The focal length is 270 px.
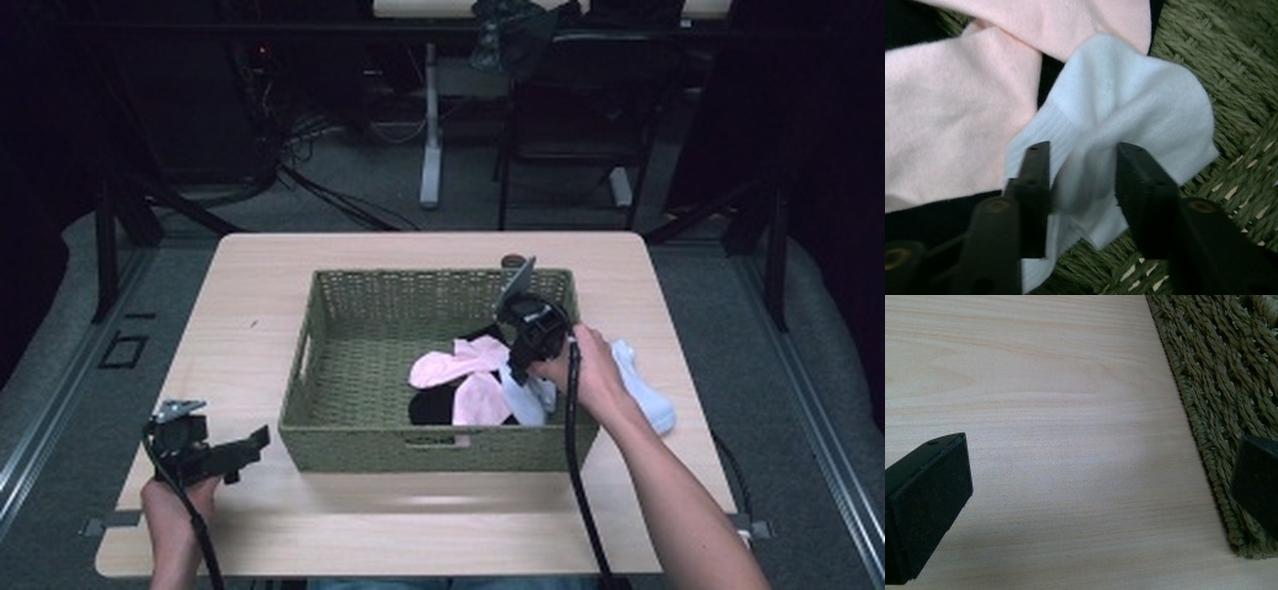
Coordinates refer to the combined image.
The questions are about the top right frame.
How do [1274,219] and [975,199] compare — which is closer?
[1274,219]

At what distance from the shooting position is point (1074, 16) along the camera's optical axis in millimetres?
120

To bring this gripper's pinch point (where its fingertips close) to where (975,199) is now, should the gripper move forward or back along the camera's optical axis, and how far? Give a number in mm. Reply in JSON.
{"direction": "forward", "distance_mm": 31}

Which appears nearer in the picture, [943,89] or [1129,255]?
[943,89]

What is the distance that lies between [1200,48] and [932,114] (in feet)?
0.448

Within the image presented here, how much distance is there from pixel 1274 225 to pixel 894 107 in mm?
163

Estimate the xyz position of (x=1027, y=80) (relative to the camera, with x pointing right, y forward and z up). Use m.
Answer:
(-0.026, 0.126, 0.032)

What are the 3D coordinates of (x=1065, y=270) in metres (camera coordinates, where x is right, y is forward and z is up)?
(-0.010, 0.166, -0.076)

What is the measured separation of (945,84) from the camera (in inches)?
4.35

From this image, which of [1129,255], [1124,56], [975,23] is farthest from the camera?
[1129,255]

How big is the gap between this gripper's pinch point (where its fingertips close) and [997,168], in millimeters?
50

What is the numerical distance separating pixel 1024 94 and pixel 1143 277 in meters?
0.115

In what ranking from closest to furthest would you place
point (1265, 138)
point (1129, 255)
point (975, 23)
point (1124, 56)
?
point (1124, 56), point (975, 23), point (1265, 138), point (1129, 255)

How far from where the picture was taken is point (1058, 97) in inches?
3.98

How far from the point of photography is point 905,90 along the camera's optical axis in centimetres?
10.8

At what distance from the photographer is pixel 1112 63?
98 millimetres

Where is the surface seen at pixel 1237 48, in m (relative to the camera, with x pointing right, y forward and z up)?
(0.080, 0.143, 0.051)

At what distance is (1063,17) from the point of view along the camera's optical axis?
12.0cm

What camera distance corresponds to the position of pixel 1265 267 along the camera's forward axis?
52mm

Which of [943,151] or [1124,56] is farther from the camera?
[943,151]

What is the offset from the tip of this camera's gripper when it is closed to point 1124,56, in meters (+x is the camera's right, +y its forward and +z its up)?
(0.016, -0.014, 0.040)

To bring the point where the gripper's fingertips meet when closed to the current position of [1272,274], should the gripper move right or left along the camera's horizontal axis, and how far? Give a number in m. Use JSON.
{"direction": "right", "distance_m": 0.034}

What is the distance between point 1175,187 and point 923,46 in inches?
4.17

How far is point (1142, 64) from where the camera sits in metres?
0.099

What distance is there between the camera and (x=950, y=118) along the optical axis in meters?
0.120

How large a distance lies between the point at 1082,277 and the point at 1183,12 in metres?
0.160

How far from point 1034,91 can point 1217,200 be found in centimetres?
10.6
